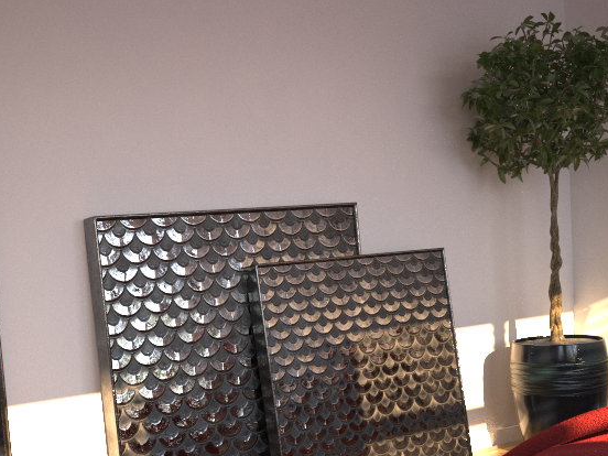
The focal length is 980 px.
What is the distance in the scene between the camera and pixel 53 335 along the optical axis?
141 inches

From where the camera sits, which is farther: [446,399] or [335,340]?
[446,399]

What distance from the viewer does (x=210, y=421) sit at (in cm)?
381

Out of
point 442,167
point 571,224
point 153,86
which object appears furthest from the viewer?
point 571,224

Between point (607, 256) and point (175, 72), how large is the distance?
8.11 feet

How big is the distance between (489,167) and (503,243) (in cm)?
38

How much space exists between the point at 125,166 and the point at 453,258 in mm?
1763

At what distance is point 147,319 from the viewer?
3695 mm

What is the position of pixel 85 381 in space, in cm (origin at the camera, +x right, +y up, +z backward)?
(-83, -58, -364)

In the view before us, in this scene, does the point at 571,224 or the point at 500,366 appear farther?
the point at 571,224

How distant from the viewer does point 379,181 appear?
4534mm

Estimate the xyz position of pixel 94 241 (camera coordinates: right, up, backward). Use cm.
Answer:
(-78, -5, -361)

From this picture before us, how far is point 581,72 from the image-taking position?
4472mm

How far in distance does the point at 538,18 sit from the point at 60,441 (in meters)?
3.21

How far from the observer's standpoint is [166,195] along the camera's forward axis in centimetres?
389

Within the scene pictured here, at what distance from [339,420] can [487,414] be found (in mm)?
1149

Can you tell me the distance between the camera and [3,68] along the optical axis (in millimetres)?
3531

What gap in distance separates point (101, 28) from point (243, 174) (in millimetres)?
817

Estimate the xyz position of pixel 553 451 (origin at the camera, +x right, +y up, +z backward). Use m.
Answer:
(0.70, -0.62, -2.73)

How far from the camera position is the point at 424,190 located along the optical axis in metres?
4.69

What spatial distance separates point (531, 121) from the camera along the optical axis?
4349mm

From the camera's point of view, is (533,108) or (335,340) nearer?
(335,340)

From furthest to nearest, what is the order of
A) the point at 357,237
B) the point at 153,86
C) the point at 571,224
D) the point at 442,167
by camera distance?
the point at 571,224 > the point at 442,167 > the point at 357,237 > the point at 153,86
